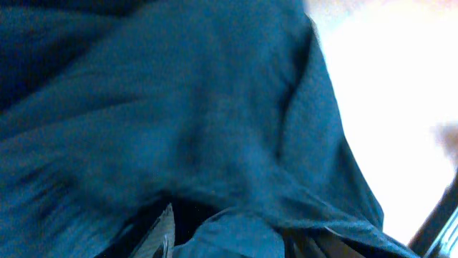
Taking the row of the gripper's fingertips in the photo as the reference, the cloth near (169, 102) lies above it.
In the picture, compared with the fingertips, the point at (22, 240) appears lower.
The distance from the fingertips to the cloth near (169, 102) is 3.6 in.
